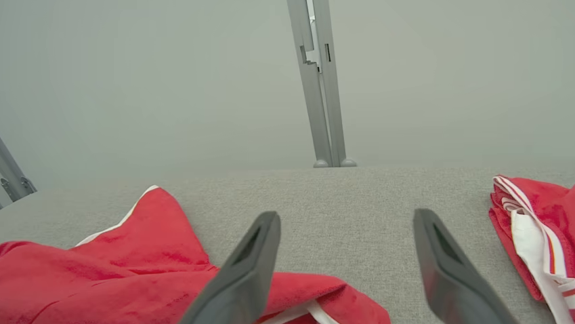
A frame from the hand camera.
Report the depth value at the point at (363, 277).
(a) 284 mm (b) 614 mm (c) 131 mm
a
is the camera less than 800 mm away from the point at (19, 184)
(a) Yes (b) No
b
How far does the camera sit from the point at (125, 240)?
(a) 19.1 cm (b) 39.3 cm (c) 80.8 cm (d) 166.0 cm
b
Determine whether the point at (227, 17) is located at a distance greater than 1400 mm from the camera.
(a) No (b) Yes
a
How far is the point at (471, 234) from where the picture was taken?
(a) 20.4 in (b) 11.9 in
b
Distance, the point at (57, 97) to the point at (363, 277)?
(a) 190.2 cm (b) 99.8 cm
b
